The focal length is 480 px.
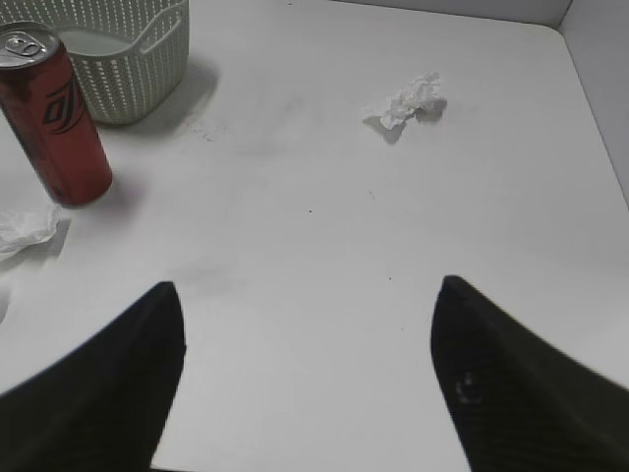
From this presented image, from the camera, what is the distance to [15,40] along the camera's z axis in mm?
332

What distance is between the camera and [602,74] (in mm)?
548

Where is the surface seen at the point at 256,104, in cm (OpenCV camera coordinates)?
(-6.6, -12.3, 52.6)

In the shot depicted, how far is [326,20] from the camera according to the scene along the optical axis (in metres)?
0.636

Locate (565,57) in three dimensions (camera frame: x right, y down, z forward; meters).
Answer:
(0.318, -0.205, 0.621)

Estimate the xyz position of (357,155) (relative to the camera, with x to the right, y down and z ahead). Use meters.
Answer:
(0.041, -0.063, 0.488)

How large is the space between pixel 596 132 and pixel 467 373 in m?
0.529

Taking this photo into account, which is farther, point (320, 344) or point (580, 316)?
point (580, 316)

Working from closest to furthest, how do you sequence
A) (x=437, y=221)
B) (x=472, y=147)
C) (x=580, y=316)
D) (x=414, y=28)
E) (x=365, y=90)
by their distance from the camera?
(x=580, y=316), (x=437, y=221), (x=472, y=147), (x=365, y=90), (x=414, y=28)

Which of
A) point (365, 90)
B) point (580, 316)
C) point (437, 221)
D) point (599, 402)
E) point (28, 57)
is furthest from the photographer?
point (365, 90)

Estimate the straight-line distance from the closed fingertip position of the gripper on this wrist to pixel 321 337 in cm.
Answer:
25.5

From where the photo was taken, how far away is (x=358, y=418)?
334mm

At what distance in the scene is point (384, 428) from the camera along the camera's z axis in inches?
13.04

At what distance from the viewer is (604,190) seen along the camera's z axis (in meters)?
0.482

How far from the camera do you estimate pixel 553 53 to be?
2.049 feet

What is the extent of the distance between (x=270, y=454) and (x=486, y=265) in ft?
0.767

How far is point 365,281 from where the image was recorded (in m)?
0.400

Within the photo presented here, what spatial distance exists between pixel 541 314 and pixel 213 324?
26.1cm

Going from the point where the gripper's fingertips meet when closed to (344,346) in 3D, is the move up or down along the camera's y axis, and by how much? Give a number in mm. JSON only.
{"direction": "down", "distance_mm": 72}

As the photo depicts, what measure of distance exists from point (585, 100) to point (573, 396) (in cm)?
59.1

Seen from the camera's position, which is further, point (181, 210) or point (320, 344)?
point (181, 210)

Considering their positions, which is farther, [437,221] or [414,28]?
[414,28]

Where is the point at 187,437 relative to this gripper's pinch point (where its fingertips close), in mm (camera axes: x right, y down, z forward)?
(-84, 119, 198)

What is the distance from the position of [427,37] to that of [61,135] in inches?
17.97

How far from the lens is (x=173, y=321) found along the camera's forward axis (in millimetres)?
111

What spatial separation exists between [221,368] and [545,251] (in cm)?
29.5

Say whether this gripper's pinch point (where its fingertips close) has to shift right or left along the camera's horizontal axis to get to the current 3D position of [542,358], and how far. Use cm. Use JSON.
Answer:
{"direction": "right", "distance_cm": 3.9}
